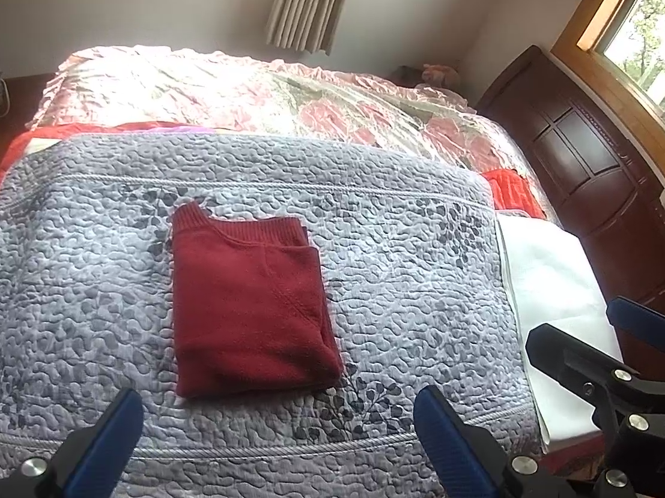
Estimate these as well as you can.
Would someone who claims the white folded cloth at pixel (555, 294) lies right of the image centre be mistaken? No
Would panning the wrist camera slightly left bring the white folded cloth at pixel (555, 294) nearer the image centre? No
